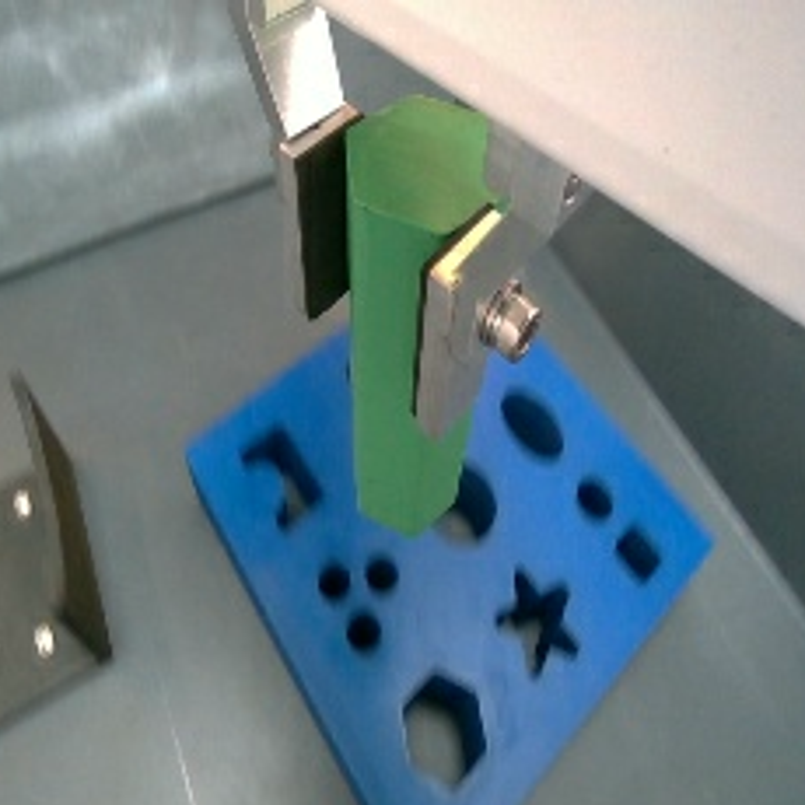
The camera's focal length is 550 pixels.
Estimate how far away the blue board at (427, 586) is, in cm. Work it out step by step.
Actual span ~ 23.0 cm
Edges: (299, 682), (625, 440)
Span in the image = sqrt((625 - 299)**2 + (682 - 440)**2) = 406 px
Depth = focal length * actual span / span in the image = 550 * 23.0 / 406 = 31.2 cm
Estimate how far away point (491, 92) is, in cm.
7.1
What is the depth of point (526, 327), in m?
0.108
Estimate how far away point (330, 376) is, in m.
0.357
